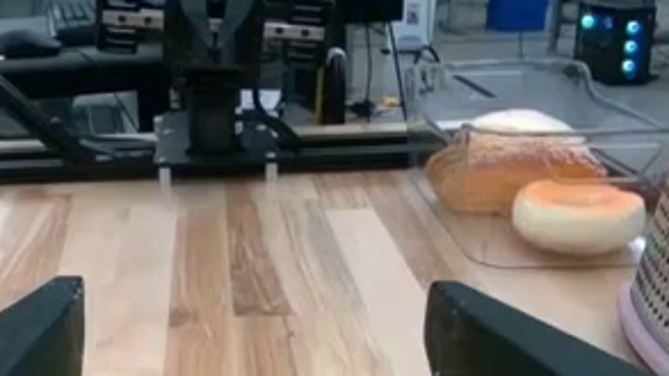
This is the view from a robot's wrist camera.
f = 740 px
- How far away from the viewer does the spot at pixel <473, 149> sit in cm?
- Approx. 67.2 centimeters.
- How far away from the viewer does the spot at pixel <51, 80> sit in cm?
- Approx. 106.8 centimeters.
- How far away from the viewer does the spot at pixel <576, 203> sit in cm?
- Approx. 59.6 centimeters.
